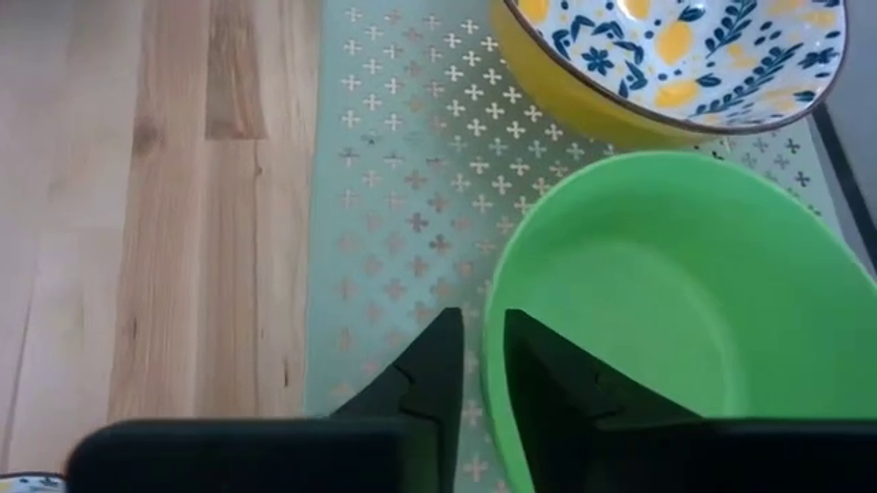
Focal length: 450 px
<question>Forward distance along the gripper's pointing direction, fingertips to the plain bright green round bowl near (658, 315) (cm)?</question>
<answer>3.2 centimeters</answer>
<question>Where does the plain bright green round bowl near (658, 315) sit laterally compared with the fingertips (cm)?</question>
<answer>right: 6.0 centimeters</answer>
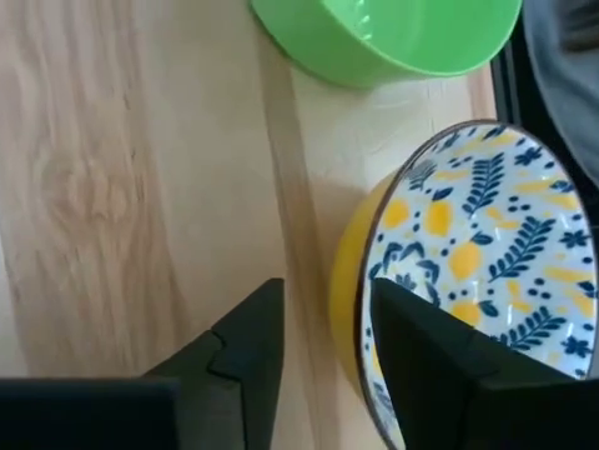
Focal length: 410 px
<question>Forward distance along the gripper's pointing direction, fingertips to the yellow-leaf bowl near (478, 270) (cm)?</question>
<answer>5.7 centimeters</answer>
<question>Where does the yellow-leaf bowl near (478, 270) sit laterally compared with the fingertips (cm)?</question>
<answer>right: 6.8 centimeters</answer>
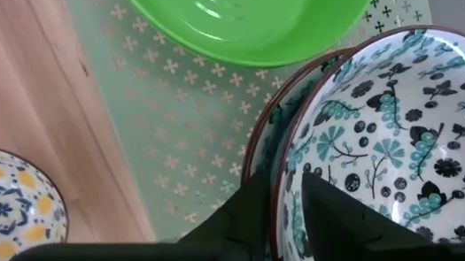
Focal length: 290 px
<question>Forward distance along the gripper's pointing direction, fingertips to the teal-patterned bowl near (415, 141) (cm)?</question>
<answer>4.2 centimeters</answer>
<question>Where does the teal-patterned bowl near (415, 141) sit laterally compared with the fingertips (cm)?</question>
<answer>right: 7.1 centimeters</answer>
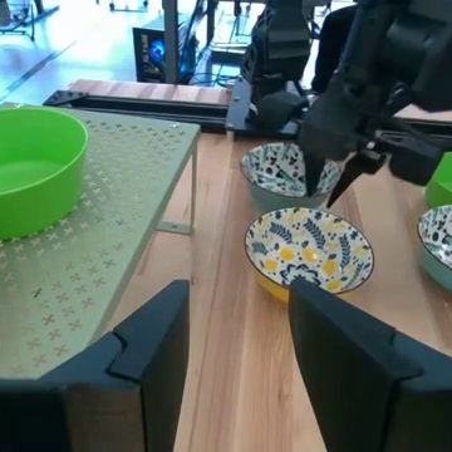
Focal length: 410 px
<question>Forward distance along the gripper's pointing direction, fingertips to the pale green rack near (91, 265) (cm)?</question>
<answer>13.6 centimeters</answer>
<question>Where does the pale green rack near (91, 265) sit laterally compared with the fingertips (cm)?</question>
<answer>left: 8.2 centimeters</answer>
